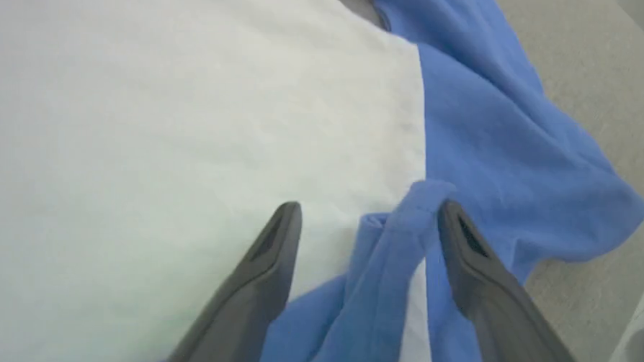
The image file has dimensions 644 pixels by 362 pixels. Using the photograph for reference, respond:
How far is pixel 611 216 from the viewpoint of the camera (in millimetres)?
159

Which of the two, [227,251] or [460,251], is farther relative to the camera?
[227,251]

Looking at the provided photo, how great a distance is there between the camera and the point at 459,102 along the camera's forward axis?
171mm

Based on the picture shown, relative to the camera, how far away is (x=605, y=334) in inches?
6.82

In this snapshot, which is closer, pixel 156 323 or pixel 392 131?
pixel 156 323

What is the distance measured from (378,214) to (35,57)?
14.4 centimetres

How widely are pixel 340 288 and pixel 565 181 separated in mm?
123

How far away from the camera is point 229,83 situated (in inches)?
6.15

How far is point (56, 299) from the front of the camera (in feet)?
0.37

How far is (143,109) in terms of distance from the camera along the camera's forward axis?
0.464 ft

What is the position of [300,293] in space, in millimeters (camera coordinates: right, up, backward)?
(-8, -42, -132)

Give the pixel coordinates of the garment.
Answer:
[394, 249]

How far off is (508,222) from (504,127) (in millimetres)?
47

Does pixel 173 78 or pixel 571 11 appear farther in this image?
pixel 571 11

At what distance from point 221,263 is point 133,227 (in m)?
0.03

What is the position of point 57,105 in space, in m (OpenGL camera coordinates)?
(-0.095, 0.027, -0.134)

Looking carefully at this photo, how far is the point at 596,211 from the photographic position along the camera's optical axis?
6.28 inches

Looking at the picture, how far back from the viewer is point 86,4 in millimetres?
154
